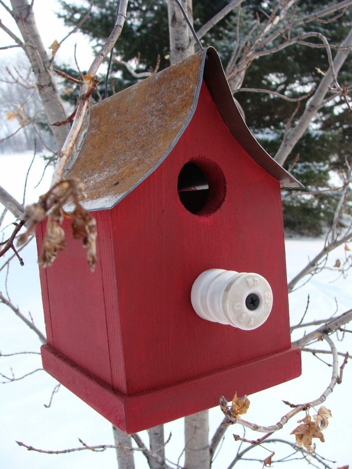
Prompt: width of the red wooden birdhouse in mm? A rough figure will do. Answer in JSON.
Response: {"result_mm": 163}

Prompt: width of the white ceramic insulator in mm? A rough figure will do. Answer in JSON.
Response: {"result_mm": 33}

Prompt: Quick one: the white ceramic insulator or the red wooden birdhouse, which is bigger? Answer in JSON.
Response: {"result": "red wooden birdhouse"}

Prompt: How much distance separates the camera from the white ceramic insulator in mm? A rough figure will do. Answer in JSON.
Response: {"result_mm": 413}

Prompt: What's the z-distance of the red wooden birdhouse from the camera in mm? A rough figure will do. Answer in JSON.
Response: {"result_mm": 432}

